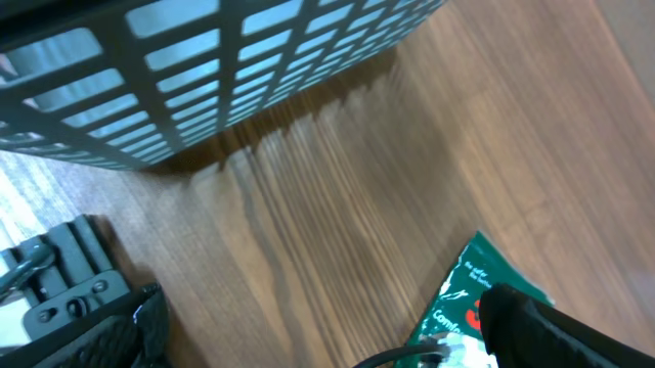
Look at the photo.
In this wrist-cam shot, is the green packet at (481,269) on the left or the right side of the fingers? Right, I think.
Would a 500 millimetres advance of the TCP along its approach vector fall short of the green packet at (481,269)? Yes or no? No
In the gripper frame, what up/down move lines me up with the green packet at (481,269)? The gripper should go 170 millimetres down.
